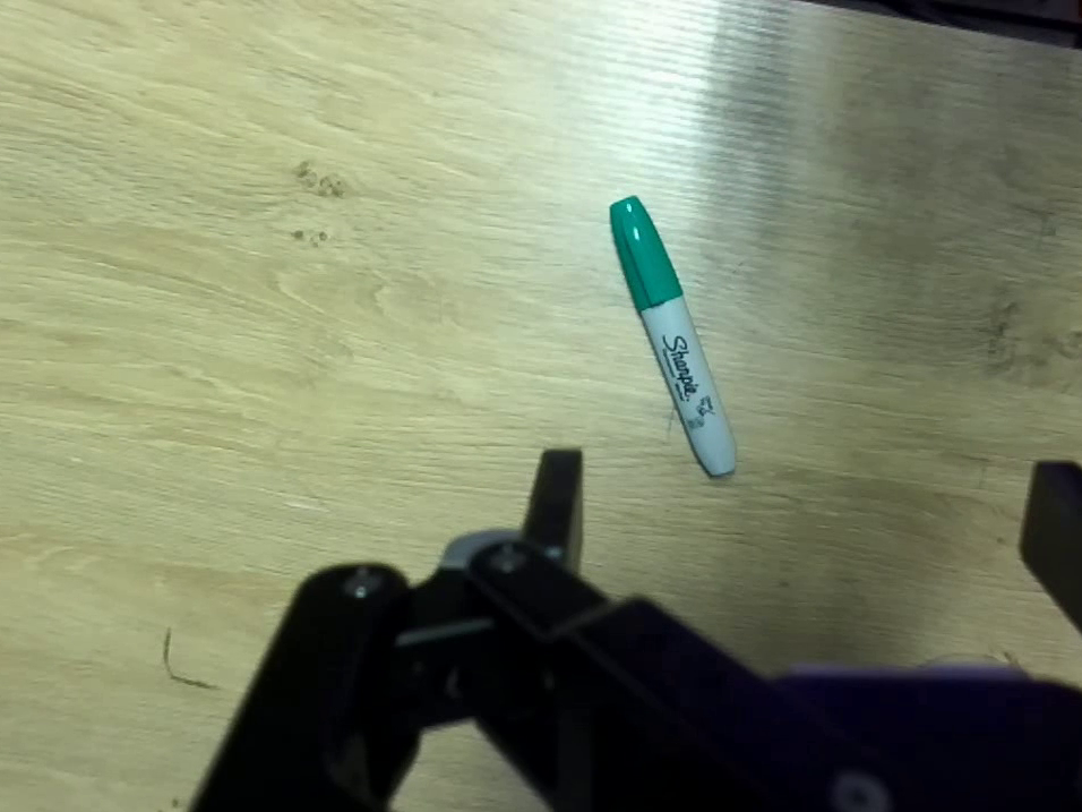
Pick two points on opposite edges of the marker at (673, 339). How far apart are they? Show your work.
Actual size ≈ 13.9 cm
Opposite edges: (622, 201), (724, 474)
Size in pixels = sqrt((724 - 622)^2 + (474 - 201)^2) = 291 px
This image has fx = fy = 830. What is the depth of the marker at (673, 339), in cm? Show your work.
Depth = focal length * actual size / size in pixels = 830 * 13.9 / 291 = 39.6 cm
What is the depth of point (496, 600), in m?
0.11
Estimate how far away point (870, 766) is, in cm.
7.6
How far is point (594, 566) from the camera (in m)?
0.43
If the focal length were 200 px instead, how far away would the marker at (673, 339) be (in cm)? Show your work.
Depth = focal length * actual size / size in pixels = 200 * 13.9 / 291 = 9.6 cm
